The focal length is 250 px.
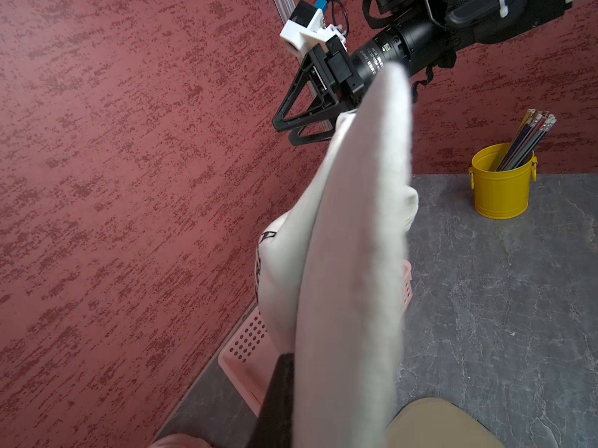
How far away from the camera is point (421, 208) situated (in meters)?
0.656

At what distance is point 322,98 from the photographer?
26.7 cm

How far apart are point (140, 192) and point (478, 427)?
0.637 m

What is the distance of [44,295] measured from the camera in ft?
1.350

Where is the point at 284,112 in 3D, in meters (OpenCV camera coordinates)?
(-0.017, -0.119, 0.287)

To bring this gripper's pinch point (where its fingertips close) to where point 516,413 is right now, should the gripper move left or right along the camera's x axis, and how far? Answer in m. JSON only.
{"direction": "right", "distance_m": 0.286}

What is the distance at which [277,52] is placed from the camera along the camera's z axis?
0.695 metres

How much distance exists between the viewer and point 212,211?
0.607 metres

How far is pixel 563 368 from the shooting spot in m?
0.342

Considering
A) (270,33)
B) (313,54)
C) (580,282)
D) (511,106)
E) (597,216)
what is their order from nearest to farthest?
1. (313,54)
2. (580,282)
3. (597,216)
4. (511,106)
5. (270,33)

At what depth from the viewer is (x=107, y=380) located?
19.28 inches

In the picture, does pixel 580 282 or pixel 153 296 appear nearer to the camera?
pixel 580 282

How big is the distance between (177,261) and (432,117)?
0.723m

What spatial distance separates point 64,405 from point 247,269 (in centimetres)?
41.6

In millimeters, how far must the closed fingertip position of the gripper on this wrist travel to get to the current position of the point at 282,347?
10

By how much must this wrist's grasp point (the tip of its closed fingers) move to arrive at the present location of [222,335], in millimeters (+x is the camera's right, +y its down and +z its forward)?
(-201, 226, 571)

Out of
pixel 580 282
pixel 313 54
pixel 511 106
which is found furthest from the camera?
pixel 511 106

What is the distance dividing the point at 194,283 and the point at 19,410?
317mm

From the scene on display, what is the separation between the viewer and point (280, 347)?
102 millimetres

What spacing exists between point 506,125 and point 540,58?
0.442 ft

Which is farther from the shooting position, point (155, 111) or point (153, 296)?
point (153, 296)

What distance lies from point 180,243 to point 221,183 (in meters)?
0.161

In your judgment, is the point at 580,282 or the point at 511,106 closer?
the point at 580,282

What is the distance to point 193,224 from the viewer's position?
0.576m

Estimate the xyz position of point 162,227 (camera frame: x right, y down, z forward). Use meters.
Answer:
(-0.286, 0.007, 0.529)

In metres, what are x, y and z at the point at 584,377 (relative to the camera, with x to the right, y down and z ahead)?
(0.369, 0.186, 0.328)

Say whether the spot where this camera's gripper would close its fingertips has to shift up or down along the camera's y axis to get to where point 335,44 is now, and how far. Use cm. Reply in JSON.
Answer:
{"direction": "up", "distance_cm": 22.4}
